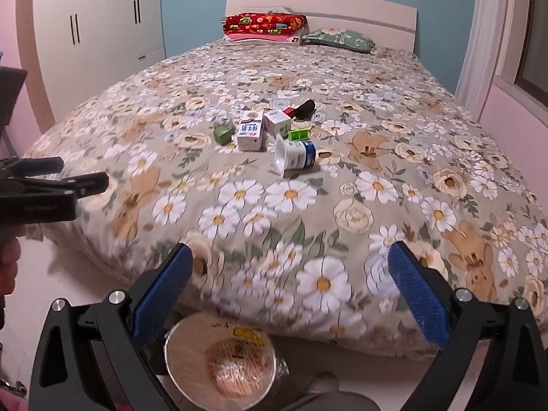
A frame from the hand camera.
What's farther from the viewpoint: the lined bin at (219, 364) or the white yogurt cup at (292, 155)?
the lined bin
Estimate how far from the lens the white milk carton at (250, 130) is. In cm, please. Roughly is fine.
52 cm
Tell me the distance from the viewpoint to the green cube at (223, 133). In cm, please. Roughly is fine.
52 cm
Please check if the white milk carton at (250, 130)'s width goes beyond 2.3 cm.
yes
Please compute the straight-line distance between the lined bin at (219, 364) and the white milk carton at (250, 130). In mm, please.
696 mm
